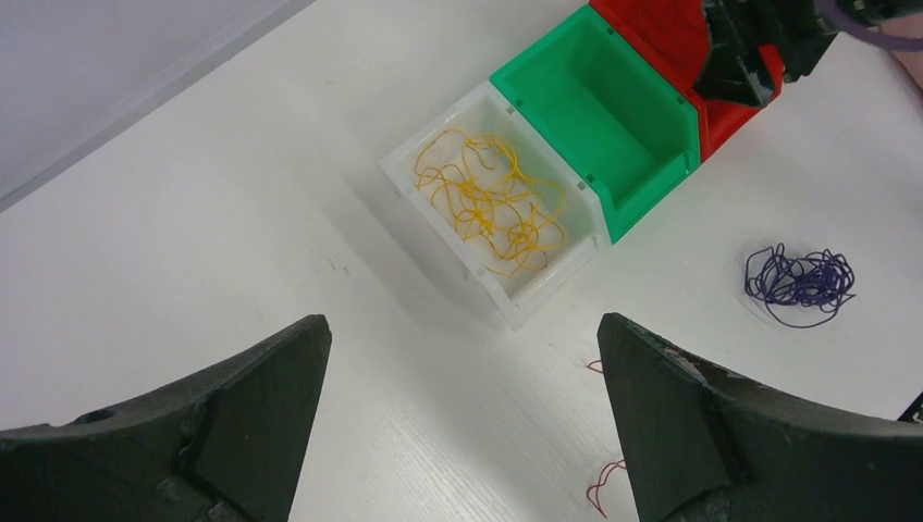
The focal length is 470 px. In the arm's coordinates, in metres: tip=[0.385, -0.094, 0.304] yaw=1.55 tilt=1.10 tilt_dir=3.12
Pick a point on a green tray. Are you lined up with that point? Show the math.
Green tray: at (594, 98)
Where the gripper would land, going straight down: (467, 351)
Gap right in the picture ≈ 0.135 m
Gap up in the picture ≈ 0.258 m
Picture right, in the arm's axes = (cos(yaw), sin(yaw)) = (cos(1.55), sin(1.55)) = (0.021, 1.000)
Picture up, in the arm's axes = (-sin(yaw), cos(yaw)) = (-1.000, 0.021)
Move = gap right × picture right + gap up × picture up = 0.135 × (0.021, 1.000) + 0.258 × (-1.000, 0.021) = (-0.255, 0.140) m
Goal = tip + move = (0.385, -0.094) + (-0.255, 0.140) = (0.130, 0.046) m
Length of the move = √((-0.255)² + 0.140²) = 0.291 m
Lined up (within 0.02 m)? 0.291 ≥ 0.02, so no
